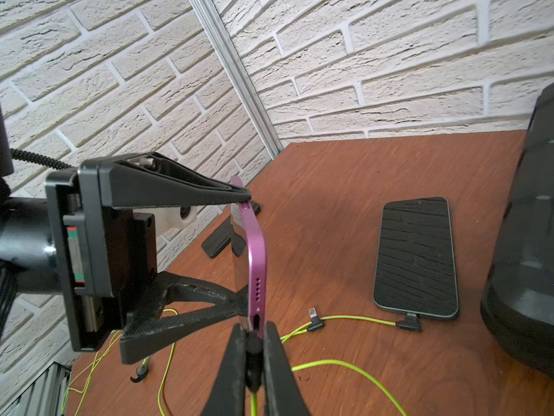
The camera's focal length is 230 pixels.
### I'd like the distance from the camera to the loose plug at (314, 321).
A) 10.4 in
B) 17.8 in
A)

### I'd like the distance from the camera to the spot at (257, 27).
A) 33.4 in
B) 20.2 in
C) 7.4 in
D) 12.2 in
B)

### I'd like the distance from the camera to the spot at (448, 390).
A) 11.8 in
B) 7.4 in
B)

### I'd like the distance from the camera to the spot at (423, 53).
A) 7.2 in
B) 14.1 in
B)

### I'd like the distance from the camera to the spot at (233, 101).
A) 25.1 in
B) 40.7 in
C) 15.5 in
A)

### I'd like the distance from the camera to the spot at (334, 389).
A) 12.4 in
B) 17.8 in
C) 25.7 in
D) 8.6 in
D)

